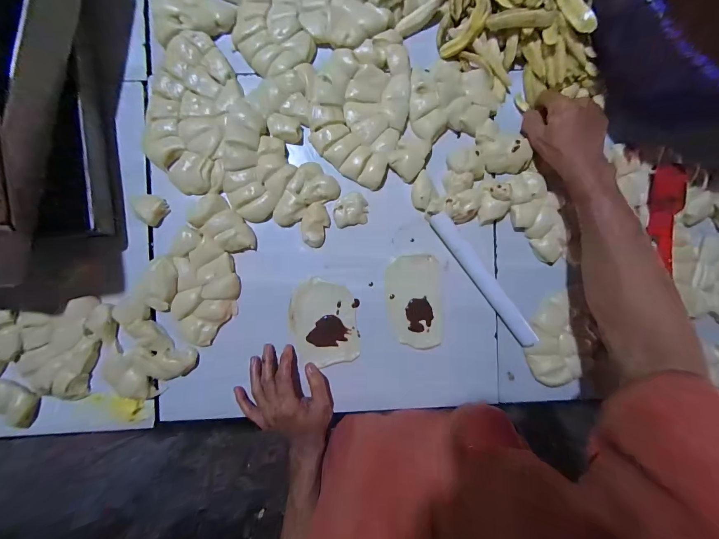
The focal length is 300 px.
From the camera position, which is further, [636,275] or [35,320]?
[35,320]

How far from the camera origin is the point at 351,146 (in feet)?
1.415

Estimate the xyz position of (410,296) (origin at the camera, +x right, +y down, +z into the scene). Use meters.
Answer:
(0.076, 0.040, 0.449)

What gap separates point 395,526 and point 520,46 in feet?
1.943

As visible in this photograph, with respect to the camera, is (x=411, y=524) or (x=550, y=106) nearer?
(x=411, y=524)

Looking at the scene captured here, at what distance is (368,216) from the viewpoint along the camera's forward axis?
17.42 inches

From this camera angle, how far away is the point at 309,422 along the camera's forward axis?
1.362 feet

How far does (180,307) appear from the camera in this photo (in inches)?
16.67

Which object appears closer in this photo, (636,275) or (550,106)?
(636,275)

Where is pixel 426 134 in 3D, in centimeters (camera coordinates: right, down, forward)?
(9.7, -19.3, 43.5)

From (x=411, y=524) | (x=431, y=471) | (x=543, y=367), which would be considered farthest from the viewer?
(x=543, y=367)

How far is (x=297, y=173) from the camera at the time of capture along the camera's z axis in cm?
43.0

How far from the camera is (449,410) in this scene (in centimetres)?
41.8

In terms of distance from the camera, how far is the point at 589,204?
35.7 centimetres

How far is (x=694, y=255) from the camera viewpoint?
1.467 feet

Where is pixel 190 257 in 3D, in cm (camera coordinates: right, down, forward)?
(-23.4, -1.7, 41.9)

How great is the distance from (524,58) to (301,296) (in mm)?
466

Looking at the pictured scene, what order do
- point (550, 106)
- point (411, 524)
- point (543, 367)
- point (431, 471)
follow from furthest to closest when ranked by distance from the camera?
point (543, 367), point (550, 106), point (431, 471), point (411, 524)

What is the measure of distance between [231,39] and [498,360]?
2.000 feet

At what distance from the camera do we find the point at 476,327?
452 millimetres

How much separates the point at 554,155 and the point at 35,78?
2.061ft

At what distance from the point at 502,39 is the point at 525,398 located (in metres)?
0.524

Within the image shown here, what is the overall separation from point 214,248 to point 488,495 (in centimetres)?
42.0
